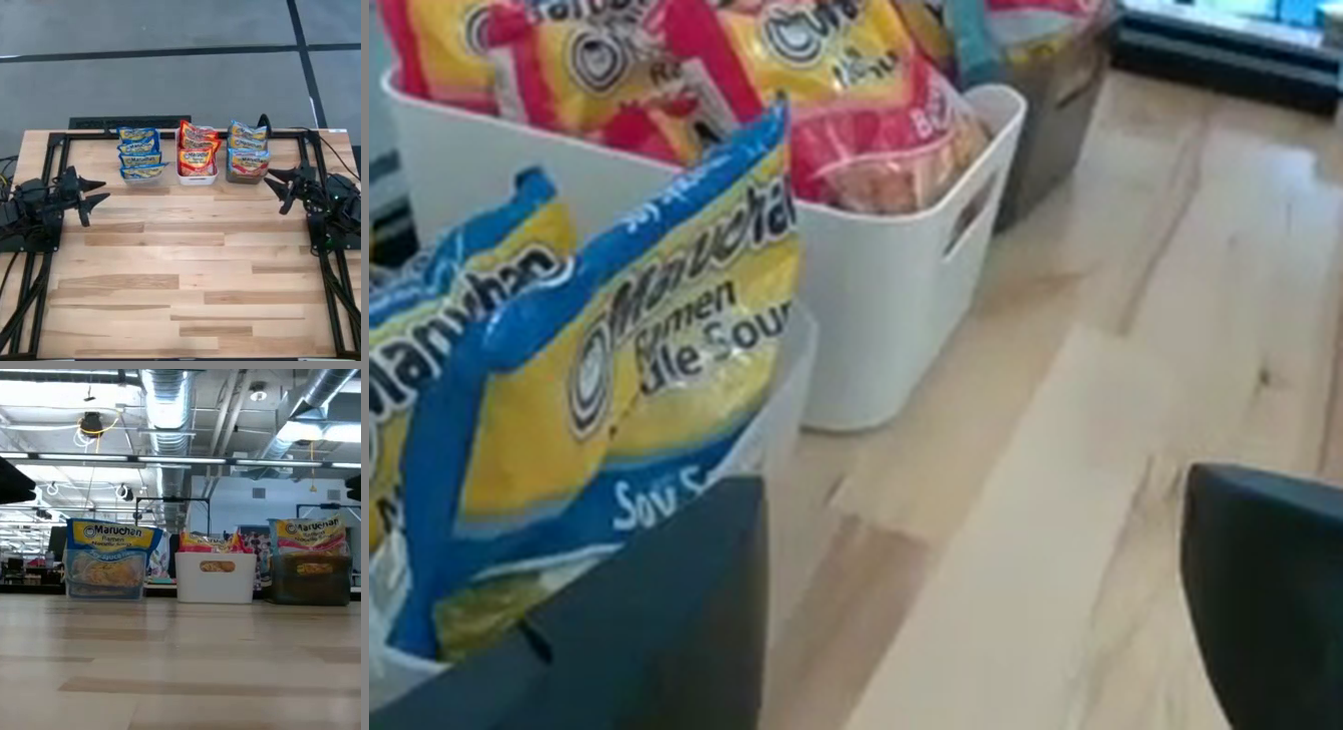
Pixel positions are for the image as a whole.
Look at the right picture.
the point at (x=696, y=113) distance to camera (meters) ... 0.359
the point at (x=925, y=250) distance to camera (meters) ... 0.371
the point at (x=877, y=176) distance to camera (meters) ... 0.373
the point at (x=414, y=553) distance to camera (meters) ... 0.192
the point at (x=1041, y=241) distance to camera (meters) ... 0.535
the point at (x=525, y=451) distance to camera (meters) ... 0.191
